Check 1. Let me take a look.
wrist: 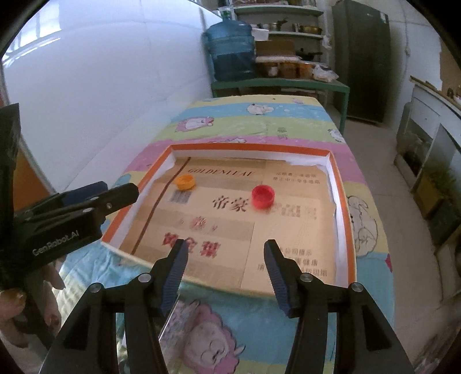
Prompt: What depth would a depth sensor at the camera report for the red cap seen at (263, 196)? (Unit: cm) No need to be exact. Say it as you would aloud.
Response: Twenty-three centimetres

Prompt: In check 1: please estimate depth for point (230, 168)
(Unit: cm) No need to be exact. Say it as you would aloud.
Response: Thirty centimetres

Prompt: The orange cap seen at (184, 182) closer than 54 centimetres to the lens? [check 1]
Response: Yes

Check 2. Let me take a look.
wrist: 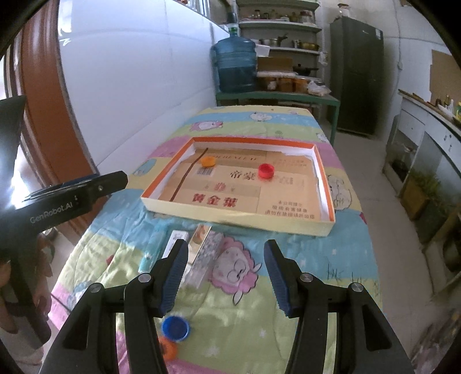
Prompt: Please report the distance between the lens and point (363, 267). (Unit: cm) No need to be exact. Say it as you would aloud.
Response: Eighteen centimetres

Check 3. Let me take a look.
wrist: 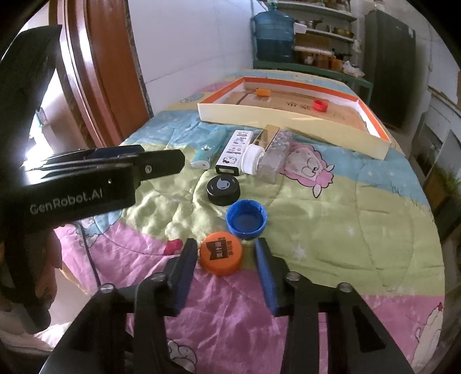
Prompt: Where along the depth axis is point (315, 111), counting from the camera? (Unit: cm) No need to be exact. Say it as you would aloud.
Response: Twenty-seven centimetres

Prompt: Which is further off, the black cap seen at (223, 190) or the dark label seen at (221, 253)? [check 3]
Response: The black cap

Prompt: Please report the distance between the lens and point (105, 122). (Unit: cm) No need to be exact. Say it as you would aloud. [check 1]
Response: Thirty centimetres

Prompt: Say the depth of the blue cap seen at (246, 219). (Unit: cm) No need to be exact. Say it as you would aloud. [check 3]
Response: Fourteen centimetres

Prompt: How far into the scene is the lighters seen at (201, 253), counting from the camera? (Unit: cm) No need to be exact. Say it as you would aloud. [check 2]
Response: Twenty-one centimetres

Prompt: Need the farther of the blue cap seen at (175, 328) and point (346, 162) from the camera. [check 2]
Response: Point (346, 162)

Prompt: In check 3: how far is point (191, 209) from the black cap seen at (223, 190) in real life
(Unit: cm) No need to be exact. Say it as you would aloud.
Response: Three centimetres

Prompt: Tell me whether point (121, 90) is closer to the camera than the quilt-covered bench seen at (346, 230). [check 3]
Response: No

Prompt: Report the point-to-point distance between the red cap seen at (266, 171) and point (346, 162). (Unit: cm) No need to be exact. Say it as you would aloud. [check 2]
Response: One hundred thirty-five centimetres

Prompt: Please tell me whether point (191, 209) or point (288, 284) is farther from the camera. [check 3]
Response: Point (191, 209)

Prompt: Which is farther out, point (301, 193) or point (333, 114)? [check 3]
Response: Point (333, 114)

